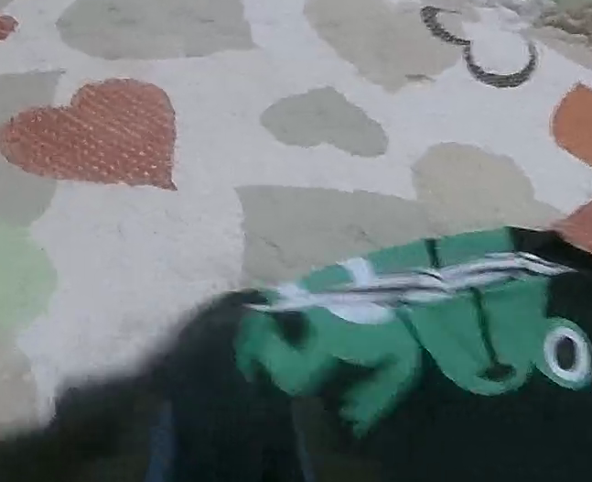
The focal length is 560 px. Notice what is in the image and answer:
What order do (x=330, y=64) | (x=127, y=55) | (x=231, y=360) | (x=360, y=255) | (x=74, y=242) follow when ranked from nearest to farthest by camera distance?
(x=231, y=360) → (x=74, y=242) → (x=360, y=255) → (x=127, y=55) → (x=330, y=64)

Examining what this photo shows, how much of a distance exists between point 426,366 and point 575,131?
260 mm

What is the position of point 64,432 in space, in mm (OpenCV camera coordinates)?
(-76, 64, 169)

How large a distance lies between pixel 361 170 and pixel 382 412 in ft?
0.44

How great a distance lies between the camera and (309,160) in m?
0.28

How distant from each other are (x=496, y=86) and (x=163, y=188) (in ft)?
0.86

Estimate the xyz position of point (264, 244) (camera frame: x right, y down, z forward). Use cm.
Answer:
(-1.3, 0.1, 24.1)

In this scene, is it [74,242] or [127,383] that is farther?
[74,242]

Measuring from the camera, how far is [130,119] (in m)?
0.27

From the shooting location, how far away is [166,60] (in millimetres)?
308

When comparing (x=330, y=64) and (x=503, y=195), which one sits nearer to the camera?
(x=503, y=195)

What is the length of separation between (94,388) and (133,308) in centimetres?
3.6

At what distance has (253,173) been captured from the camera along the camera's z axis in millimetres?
267

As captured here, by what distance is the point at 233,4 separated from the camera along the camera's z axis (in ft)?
1.17

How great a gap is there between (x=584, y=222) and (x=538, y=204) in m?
0.04

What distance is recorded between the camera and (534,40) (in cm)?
44.3

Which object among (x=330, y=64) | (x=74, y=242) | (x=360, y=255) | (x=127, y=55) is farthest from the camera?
(x=330, y=64)

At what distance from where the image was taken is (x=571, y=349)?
226 mm

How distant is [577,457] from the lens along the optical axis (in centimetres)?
19.8

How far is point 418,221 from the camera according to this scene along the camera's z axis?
27.4 centimetres

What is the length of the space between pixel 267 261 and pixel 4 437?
0.413 ft

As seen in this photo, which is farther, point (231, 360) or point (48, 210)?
point (48, 210)

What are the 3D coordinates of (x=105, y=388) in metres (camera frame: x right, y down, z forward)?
(-0.066, 0.051, 0.183)
